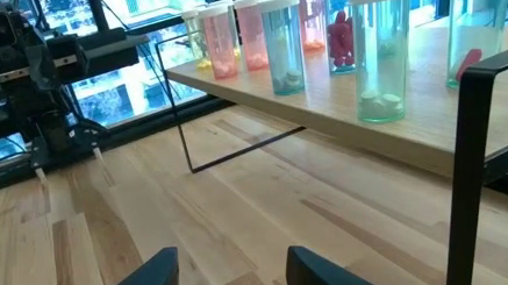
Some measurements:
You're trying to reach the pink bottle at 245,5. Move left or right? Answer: Right, no doubt.
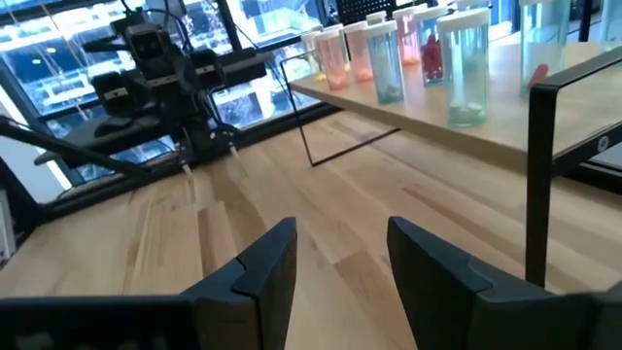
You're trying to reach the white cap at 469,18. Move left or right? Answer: Right, no doubt.
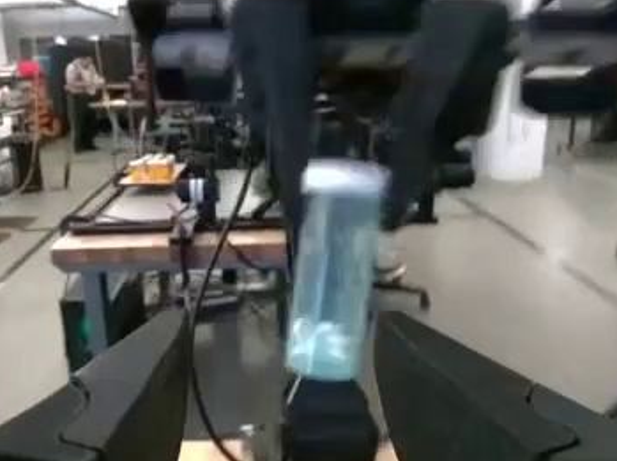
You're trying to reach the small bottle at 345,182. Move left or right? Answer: Right, no doubt.
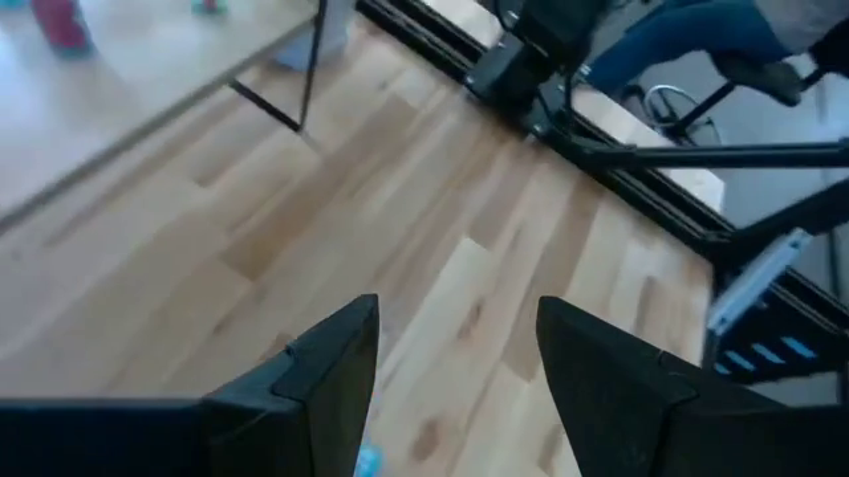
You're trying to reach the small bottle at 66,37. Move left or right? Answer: Left, no doubt.
